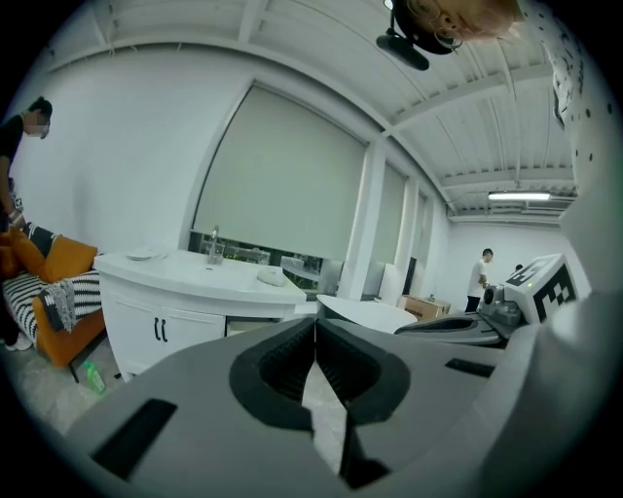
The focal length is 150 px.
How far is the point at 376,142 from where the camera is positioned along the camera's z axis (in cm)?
154.5

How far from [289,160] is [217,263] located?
106.6cm

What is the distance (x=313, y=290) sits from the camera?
6.686 feet

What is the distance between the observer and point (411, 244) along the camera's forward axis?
1996 millimetres

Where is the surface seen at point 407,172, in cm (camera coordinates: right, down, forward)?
(152.8, -120.4, 199.8)

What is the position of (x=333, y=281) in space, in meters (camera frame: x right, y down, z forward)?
(0.275, 0.496, 1.995)

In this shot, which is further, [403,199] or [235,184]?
[403,199]

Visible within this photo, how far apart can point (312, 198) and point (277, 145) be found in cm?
60.7

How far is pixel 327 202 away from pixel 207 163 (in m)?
1.141

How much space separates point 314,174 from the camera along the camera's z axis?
1.371 meters

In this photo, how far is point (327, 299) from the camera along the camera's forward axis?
126.9 centimetres

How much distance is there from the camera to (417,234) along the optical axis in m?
2.448

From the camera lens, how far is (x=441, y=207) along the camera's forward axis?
2628 millimetres

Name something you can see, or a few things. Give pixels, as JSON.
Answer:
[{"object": "orange sofa", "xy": [73, 342]}, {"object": "person", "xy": [16, 127]}, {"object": "white vanity", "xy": [166, 293]}]

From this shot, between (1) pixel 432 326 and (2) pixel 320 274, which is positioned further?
(2) pixel 320 274

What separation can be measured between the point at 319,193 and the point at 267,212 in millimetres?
563

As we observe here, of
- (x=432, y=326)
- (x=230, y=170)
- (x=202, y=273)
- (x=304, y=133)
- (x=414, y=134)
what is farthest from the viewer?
(x=414, y=134)

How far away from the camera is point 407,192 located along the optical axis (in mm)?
2105
